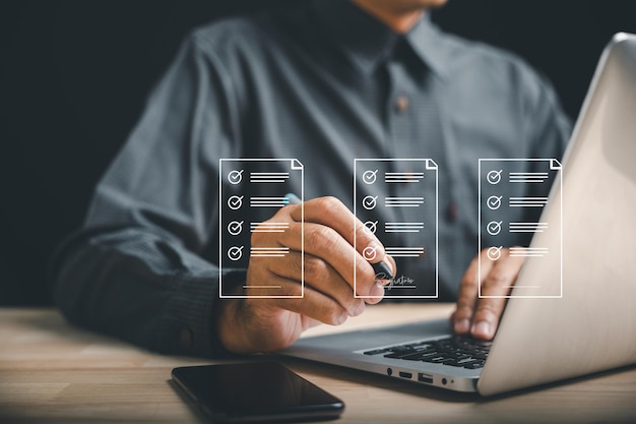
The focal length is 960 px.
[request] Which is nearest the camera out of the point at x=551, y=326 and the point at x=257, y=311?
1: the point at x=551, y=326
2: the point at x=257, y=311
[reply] 1
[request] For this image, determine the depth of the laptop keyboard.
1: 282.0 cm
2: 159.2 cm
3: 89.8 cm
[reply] 3
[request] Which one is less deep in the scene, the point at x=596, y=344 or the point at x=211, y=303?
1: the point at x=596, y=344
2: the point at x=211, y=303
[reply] 1
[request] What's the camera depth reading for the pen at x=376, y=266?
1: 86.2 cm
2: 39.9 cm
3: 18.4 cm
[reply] 1
